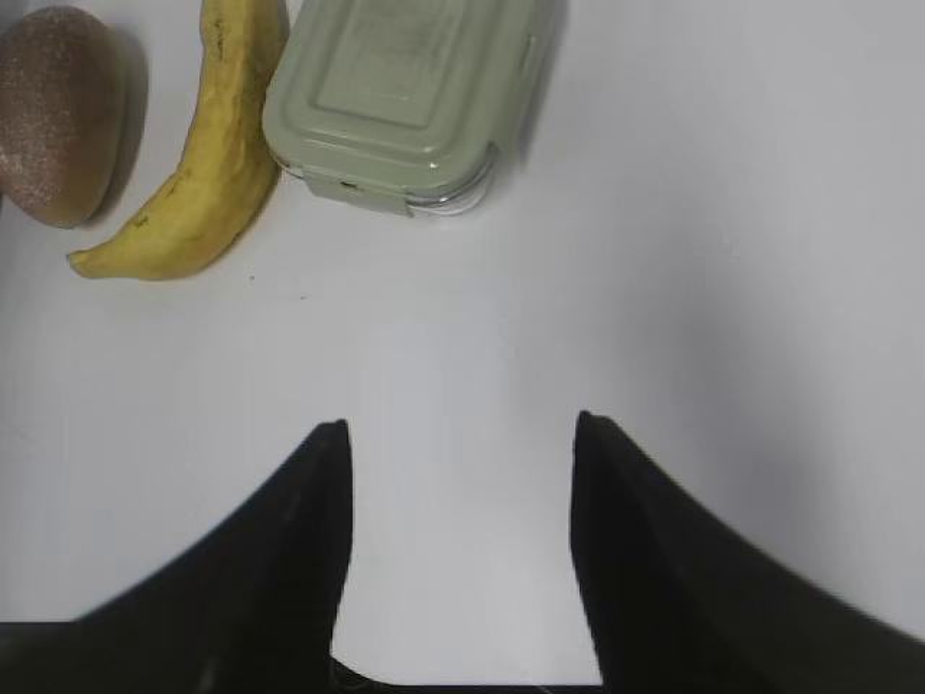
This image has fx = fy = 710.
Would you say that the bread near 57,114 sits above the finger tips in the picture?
Yes.
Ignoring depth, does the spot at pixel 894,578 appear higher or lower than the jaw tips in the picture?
Lower.
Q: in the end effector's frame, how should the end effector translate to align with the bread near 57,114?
17.8cm left and 2.4cm up.
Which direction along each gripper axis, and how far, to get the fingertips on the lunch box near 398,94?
2.1cm left, 3.7cm up and 20.4cm forward.
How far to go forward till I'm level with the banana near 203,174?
22.5cm.
